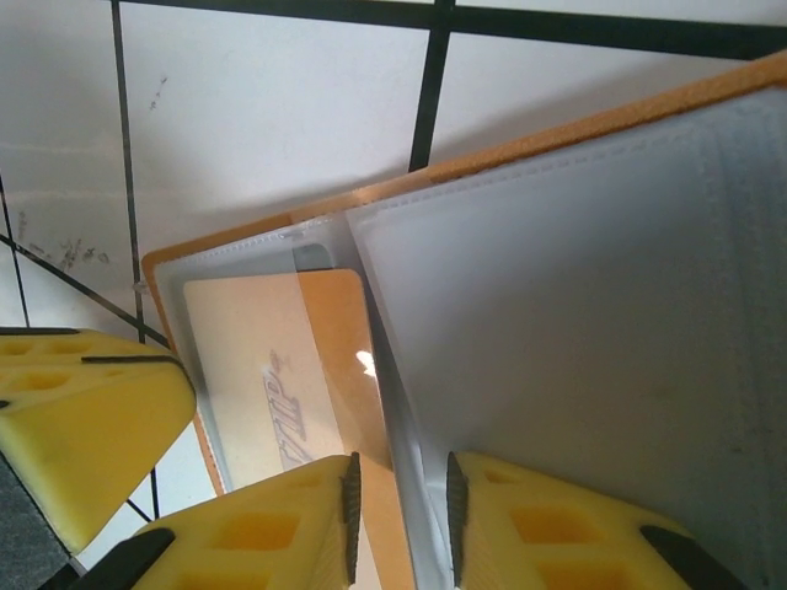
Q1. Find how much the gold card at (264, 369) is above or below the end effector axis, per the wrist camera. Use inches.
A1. 0.3 in up

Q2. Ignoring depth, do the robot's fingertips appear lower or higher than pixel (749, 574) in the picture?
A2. Higher

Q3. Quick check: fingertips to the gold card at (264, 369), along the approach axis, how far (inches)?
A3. About 1.0 in

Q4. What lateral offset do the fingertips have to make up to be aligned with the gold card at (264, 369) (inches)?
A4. 1.3 in left

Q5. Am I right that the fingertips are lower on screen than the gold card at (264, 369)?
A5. Yes

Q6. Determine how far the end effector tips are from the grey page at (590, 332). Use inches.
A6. About 1.8 in

